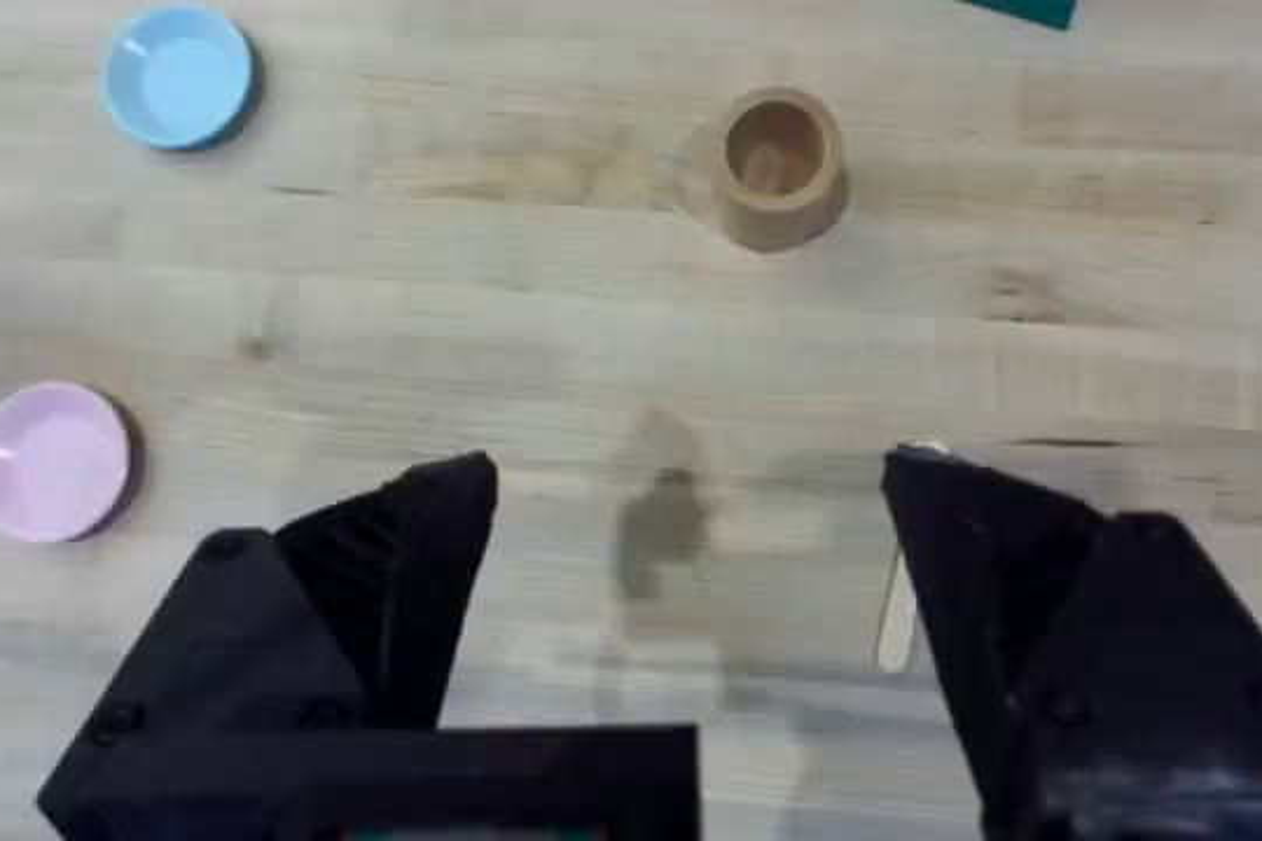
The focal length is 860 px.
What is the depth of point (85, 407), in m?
0.422
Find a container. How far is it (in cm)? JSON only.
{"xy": [772, 164], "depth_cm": 42.1}
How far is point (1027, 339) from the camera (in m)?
0.418
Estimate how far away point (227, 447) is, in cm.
42.7
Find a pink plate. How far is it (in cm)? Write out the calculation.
Position in the image: (50, 459)
Endpoints: (56, 381), (56, 543)
Apparent size = 543 − 381 = 162 px
Real size ≈ 7.9 cm
Depth = focal length × real size / apparent size = 860 × 7.9 / 162 = 41.9 cm
